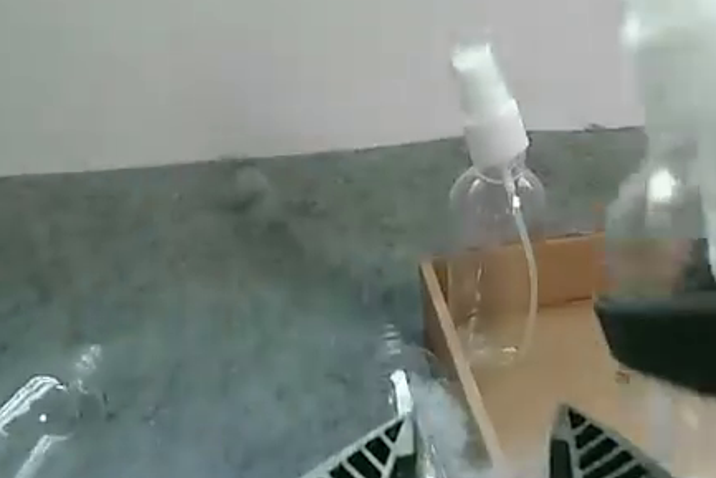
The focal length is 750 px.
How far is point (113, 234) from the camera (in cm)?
41.4
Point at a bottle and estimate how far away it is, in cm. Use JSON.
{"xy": [498, 197], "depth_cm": 29.3}
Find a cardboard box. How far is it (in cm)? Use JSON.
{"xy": [568, 366], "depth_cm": 34.9}
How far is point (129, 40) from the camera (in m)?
0.42
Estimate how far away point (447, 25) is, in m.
0.45
